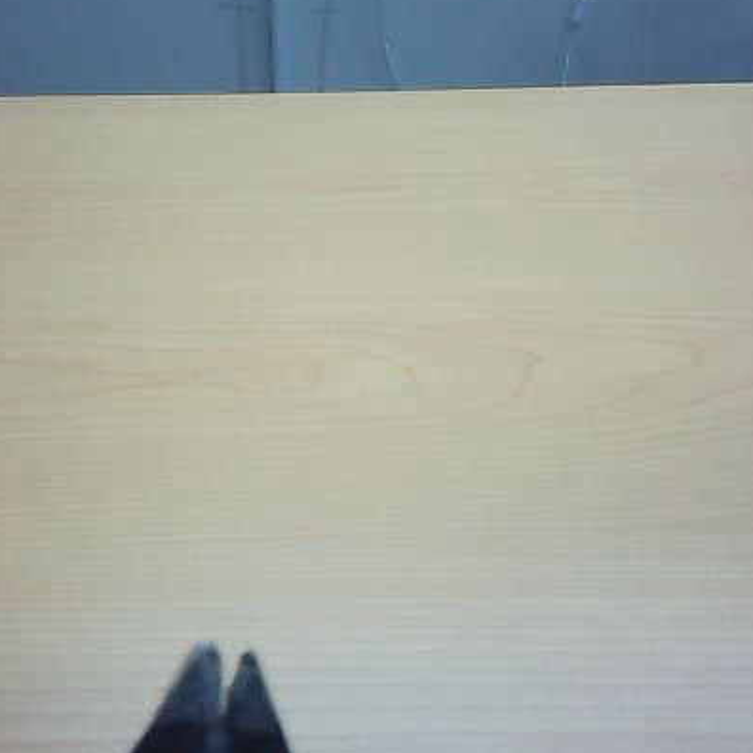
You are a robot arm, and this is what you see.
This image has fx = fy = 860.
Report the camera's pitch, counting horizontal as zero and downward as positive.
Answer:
36°
